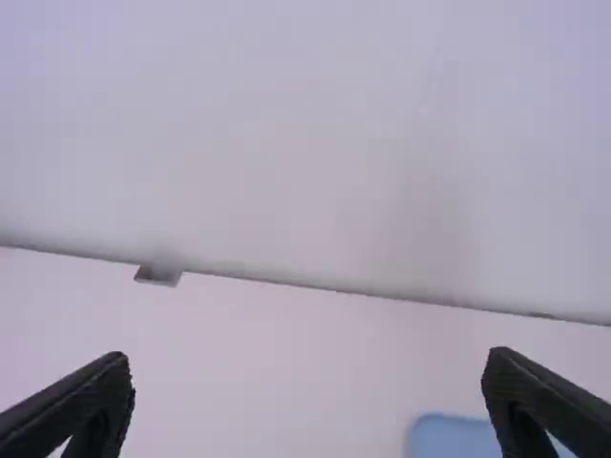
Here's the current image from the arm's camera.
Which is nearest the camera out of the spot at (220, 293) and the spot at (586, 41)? the spot at (586, 41)
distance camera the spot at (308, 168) 44.1 centimeters
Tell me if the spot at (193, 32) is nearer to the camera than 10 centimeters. no
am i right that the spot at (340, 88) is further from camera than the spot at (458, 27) yes
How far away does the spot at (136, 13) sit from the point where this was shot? 35.1 centimeters
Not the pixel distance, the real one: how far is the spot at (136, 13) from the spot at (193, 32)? 5.5 centimeters
